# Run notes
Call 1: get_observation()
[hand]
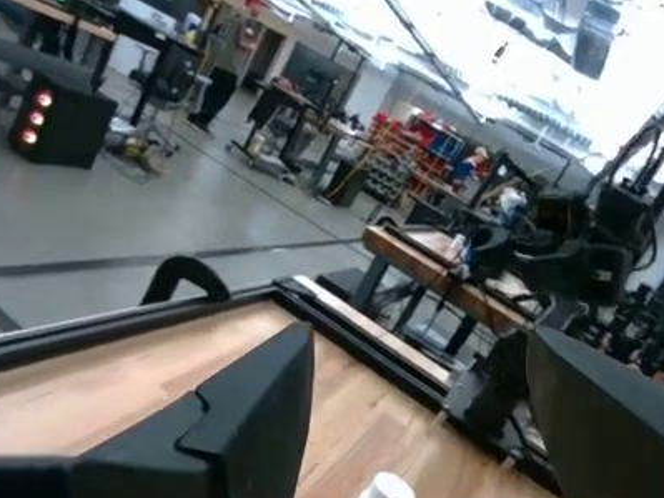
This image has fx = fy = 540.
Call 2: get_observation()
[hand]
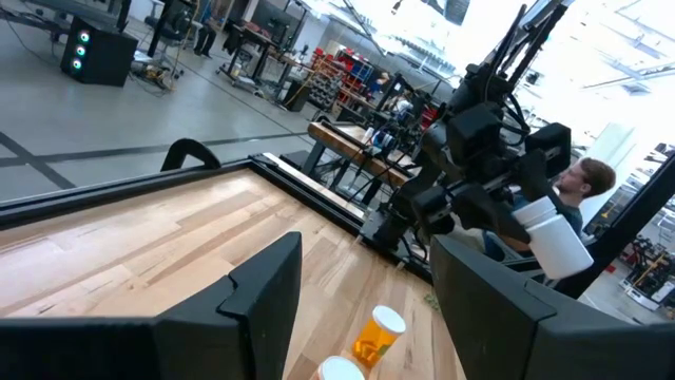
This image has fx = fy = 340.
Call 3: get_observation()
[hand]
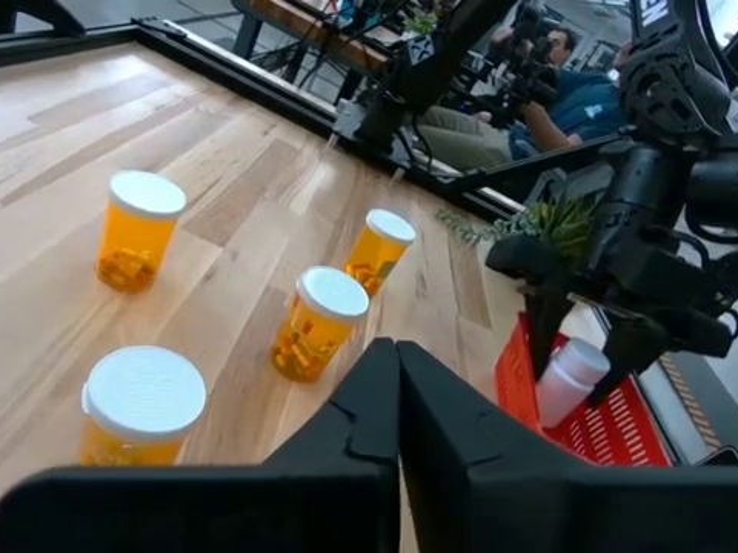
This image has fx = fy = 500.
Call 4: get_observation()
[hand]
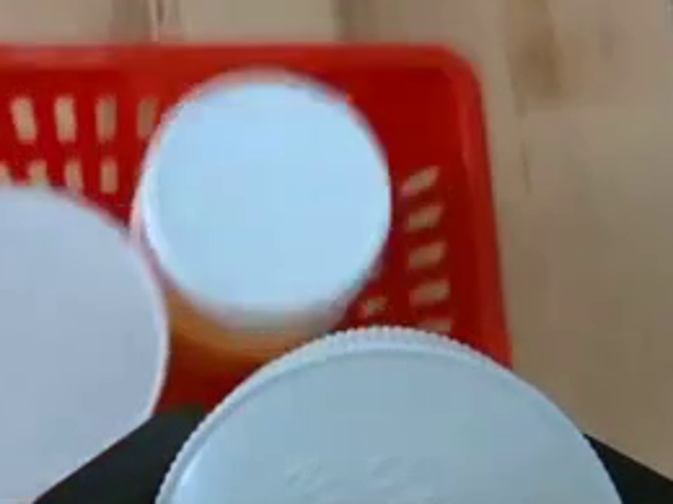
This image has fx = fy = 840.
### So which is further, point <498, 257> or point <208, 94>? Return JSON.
{"value": "point <498, 257>"}

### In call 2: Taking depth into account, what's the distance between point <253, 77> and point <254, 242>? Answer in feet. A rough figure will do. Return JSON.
{"value_ft": 17}

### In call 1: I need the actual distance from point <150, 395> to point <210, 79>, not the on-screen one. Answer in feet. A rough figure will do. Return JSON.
{"value_ft": 17}

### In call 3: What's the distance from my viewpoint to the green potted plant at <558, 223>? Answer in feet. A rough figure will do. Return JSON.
{"value_ft": 2}

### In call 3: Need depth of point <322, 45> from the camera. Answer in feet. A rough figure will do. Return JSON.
{"value_ft": 6}

